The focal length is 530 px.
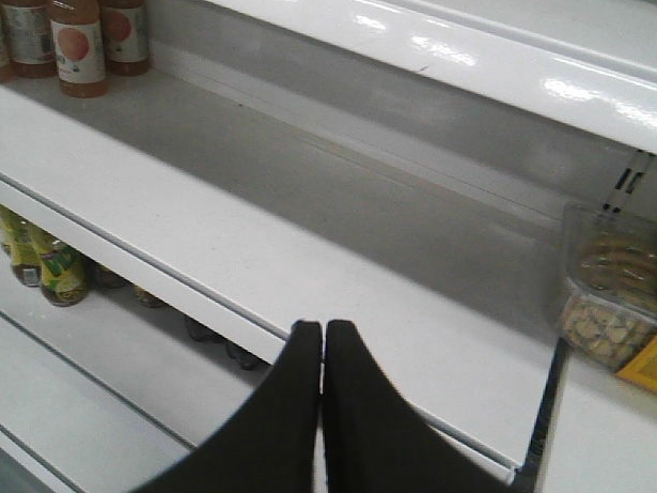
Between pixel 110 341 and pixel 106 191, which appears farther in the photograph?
pixel 110 341

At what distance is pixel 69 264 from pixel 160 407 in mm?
259

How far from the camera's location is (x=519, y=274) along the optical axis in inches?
23.09

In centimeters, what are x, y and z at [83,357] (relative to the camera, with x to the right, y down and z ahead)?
(-35.0, 15.9, 77.4)

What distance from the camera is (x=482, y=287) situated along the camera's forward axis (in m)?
0.563

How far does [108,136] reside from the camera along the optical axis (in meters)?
0.707

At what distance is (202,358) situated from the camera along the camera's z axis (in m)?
0.789

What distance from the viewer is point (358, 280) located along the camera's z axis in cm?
54.6

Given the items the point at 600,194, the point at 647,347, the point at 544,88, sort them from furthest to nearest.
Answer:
the point at 600,194
the point at 647,347
the point at 544,88

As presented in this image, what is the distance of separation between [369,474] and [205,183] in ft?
2.006

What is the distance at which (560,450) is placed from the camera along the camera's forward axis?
426mm

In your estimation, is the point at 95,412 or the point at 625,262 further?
the point at 95,412

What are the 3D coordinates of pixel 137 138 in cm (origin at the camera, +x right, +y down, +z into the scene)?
(-25.5, -14.5, 70.9)

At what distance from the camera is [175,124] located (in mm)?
748

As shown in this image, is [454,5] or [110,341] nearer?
[454,5]

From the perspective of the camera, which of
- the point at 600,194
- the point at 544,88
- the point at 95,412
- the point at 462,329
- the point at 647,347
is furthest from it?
the point at 95,412

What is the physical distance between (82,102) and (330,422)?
80.2 centimetres

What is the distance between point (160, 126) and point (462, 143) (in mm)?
412

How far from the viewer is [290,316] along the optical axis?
0.498 m

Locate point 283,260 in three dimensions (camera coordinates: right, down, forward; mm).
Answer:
(-46, 15, 554)

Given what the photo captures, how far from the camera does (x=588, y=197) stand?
614mm

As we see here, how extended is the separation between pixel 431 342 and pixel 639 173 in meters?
0.303
